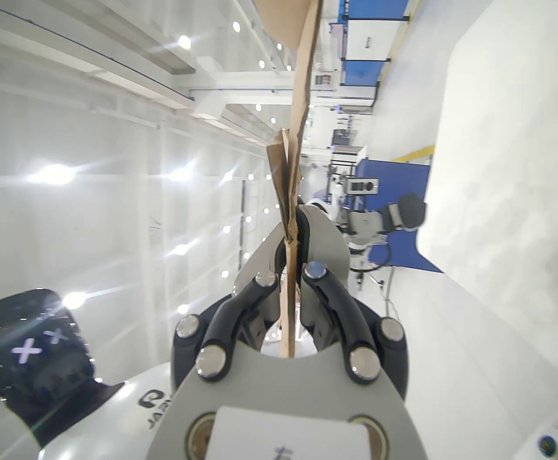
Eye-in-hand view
Q1. Which sits closer to the camera, the spot at 265,192 or the spot at 146,277, in this frame? Answer in a sentence.
A1. Of the two, the spot at 265,192 and the spot at 146,277, the one nearest the camera is the spot at 146,277.

Q2. Which sits closer to the camera, the spot at 124,147 or the spot at 85,134, in this frame? Answer in a sentence.
A2. Of the two, the spot at 124,147 and the spot at 85,134, the one nearest the camera is the spot at 85,134.

Q3. Which sits closer to the camera, the spot at 136,285 or the spot at 489,153, in this frame? Answer in a sentence.
A3. Of the two, the spot at 136,285 and the spot at 489,153, the one nearest the camera is the spot at 489,153.

Q4. How far is the spot at 156,207 from where the picture was taken? Answer in a sentence.
A4. The camera is separated from the spot at 156,207 by 4.11 m.

Q5. I want to know how far the spot at 265,192 is from the spot at 146,277. Answer in a sentence.
A5. Measured point to point, the spot at 265,192 and the spot at 146,277 are 4.74 m apart.

Q6. what's the real distance the spot at 489,153 to the spot at 156,207
Answer in a sentence.
A6. The segment joining the spot at 489,153 and the spot at 156,207 has a length of 4.80 m.

